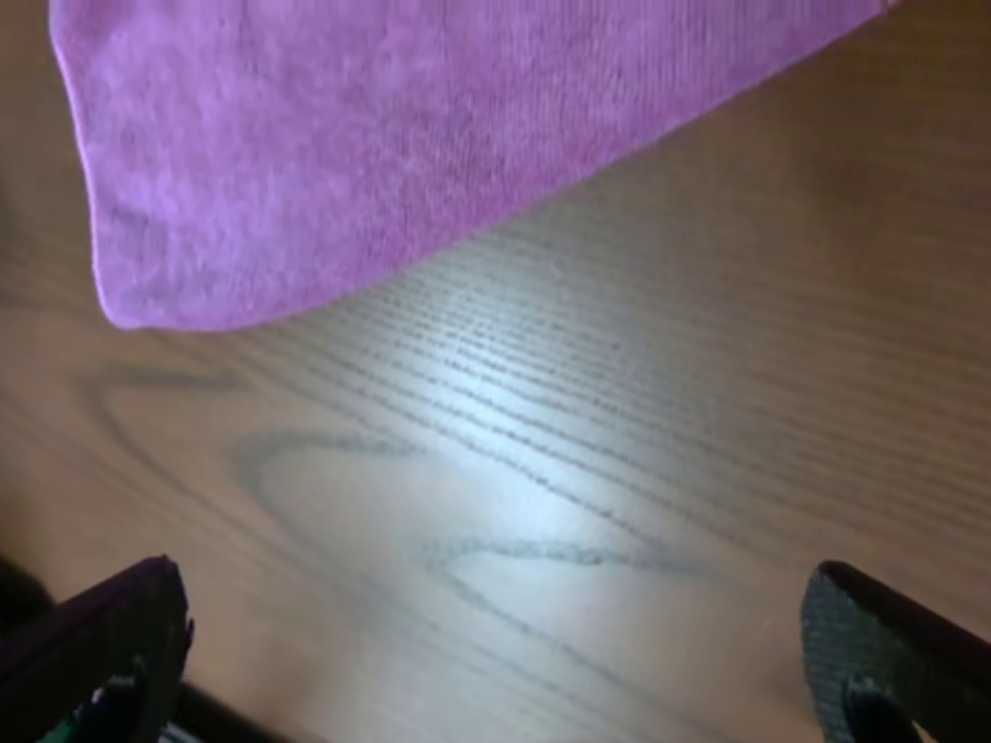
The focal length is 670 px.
Gripper-view vertical move to the mauve cloth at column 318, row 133: up
lateral gap from the gripper to the mauve cloth: left by 5.8 cm
the mauve cloth forward offset from the jaw tips along the approach axis: 16.7 cm
